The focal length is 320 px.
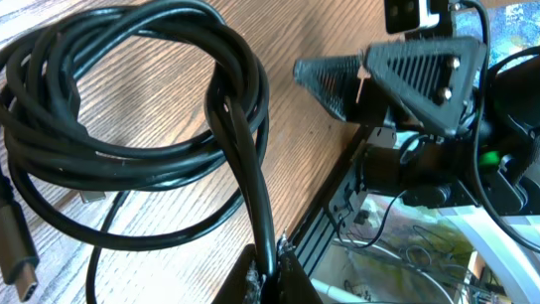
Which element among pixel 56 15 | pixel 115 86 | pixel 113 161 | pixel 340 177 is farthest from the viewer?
pixel 340 177

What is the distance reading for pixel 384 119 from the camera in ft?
0.92

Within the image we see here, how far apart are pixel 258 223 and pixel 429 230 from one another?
5.140 ft

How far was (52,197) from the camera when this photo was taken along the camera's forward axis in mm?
218

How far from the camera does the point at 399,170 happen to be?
399 millimetres

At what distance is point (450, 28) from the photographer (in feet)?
0.84

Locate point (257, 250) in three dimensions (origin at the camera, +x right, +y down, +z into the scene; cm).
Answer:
(-0.3, 2.6, 8.4)

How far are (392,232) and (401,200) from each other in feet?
4.17

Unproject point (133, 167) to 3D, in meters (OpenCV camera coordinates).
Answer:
(-0.048, 0.005, 0.114)

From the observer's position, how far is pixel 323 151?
0.43 meters

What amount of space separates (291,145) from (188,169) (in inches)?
10.67

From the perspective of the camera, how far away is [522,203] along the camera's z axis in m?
0.29

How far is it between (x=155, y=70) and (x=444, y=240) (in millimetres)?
1473

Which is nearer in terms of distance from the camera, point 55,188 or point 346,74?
point 55,188

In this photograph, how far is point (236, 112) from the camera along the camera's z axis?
10.7 cm

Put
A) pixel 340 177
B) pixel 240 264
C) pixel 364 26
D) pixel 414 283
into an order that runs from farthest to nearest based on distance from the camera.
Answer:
pixel 414 283, pixel 364 26, pixel 340 177, pixel 240 264

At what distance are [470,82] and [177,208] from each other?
0.815 feet

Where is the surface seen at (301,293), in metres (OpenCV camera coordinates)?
(0.006, 0.028, 0.065)

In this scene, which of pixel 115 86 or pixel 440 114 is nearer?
pixel 440 114

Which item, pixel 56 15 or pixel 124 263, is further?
pixel 124 263

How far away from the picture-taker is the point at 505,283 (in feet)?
1.32

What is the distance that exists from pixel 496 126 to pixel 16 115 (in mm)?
342

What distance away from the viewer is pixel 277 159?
0.37m
